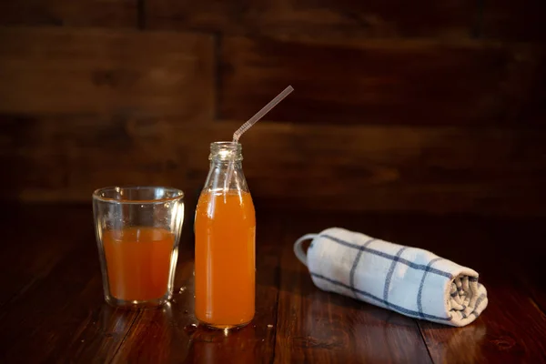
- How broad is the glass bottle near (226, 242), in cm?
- 5.2 cm.
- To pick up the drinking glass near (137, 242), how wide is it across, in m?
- 0.078 m.
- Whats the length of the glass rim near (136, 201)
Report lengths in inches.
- 3.4 in.
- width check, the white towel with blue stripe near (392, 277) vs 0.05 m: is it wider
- Yes.
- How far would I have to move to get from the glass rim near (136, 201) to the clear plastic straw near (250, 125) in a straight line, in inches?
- 5.3 in.
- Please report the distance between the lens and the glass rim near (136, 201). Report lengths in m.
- 0.919 m.
